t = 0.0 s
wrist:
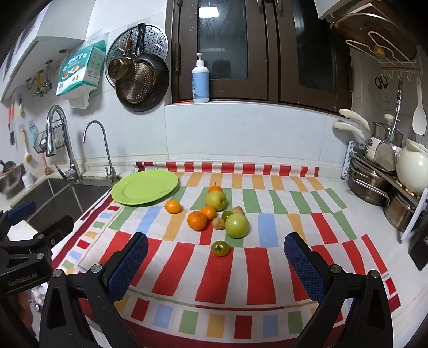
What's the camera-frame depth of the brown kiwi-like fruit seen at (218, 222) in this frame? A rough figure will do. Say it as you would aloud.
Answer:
thirteen inches
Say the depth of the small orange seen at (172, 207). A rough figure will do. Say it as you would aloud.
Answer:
fifteen inches
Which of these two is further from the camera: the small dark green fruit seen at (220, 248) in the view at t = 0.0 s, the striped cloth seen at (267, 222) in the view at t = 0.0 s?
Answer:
the striped cloth
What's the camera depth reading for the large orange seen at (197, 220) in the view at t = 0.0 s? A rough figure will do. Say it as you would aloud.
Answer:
thirteen inches
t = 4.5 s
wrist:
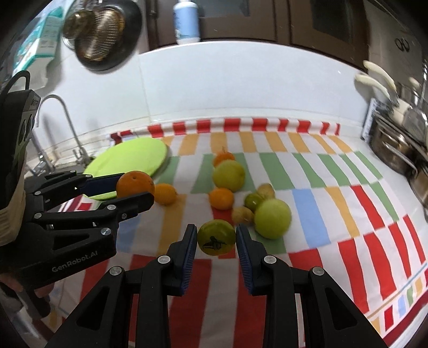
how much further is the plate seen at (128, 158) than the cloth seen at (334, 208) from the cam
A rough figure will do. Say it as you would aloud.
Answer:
five inches
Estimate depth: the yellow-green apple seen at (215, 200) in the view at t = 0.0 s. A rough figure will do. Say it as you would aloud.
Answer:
fifteen inches
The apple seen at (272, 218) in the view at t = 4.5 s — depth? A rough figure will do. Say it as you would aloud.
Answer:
seven inches
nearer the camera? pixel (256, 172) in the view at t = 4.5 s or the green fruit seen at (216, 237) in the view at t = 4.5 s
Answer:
the green fruit seen at (216, 237) in the view at t = 4.5 s
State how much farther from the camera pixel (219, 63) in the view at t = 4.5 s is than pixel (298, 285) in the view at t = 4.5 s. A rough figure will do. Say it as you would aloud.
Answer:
ten inches
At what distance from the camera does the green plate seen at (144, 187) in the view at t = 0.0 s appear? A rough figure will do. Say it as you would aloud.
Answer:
nineteen inches
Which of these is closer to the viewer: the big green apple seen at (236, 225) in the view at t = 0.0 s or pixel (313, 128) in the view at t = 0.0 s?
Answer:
the big green apple seen at (236, 225) in the view at t = 0.0 s
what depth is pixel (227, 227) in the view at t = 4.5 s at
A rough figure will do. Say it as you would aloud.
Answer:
five inches
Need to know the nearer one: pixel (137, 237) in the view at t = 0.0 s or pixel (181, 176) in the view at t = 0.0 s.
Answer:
pixel (137, 237) in the view at t = 0.0 s
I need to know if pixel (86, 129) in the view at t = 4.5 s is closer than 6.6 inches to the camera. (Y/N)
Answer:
N
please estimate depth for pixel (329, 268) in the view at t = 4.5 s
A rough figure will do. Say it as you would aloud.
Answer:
six inches
